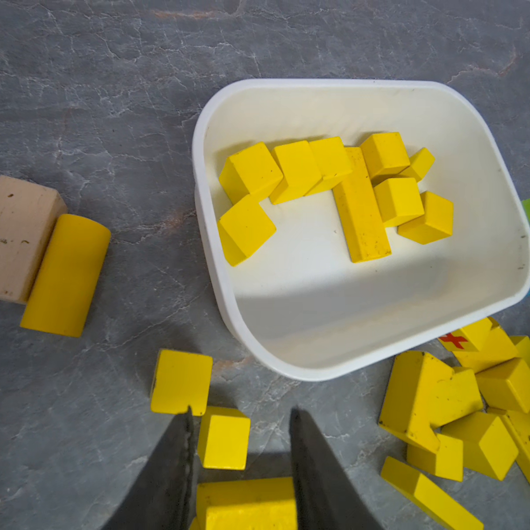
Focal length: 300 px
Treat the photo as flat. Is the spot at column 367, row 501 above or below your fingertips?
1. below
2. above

1.

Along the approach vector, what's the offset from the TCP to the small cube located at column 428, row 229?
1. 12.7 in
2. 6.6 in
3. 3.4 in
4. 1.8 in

2.

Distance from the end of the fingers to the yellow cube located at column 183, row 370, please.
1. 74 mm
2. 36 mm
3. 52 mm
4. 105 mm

1.

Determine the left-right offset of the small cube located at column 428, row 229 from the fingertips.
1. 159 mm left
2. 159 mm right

2.

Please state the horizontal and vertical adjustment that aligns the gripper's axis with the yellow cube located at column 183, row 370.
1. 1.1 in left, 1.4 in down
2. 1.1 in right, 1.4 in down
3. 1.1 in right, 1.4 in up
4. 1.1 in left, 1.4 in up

1.

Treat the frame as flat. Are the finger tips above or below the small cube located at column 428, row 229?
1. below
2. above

1.

